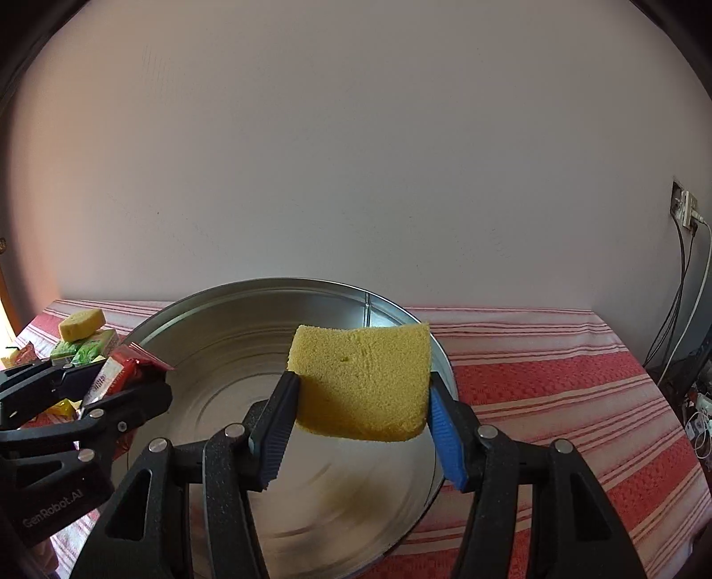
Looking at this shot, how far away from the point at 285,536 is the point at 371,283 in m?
0.277

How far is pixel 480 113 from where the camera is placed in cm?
22.2

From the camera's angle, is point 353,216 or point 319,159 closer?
point 319,159

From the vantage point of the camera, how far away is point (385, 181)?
0.269m

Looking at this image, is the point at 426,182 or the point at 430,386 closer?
the point at 430,386

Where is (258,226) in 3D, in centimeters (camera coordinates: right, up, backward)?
(-11.6, 9.4, -29.6)

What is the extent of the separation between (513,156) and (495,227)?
0.300ft

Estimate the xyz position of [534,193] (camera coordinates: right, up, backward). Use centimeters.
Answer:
(21.7, 13.8, -26.4)

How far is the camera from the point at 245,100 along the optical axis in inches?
8.60

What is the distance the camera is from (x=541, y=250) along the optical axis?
30.1 centimetres

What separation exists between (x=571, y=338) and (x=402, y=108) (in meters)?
0.347

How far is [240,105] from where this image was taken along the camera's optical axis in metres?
0.221

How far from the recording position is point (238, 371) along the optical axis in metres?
0.228

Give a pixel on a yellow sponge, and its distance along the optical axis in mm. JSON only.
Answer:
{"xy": [363, 383], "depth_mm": 106}

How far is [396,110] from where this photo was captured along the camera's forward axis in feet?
0.750

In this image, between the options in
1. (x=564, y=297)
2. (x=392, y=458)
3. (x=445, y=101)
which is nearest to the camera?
(x=392, y=458)

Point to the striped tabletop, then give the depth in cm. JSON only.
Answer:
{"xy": [556, 379], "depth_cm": 22.2}

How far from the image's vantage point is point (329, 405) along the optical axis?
0.105 m

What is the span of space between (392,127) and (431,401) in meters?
0.263
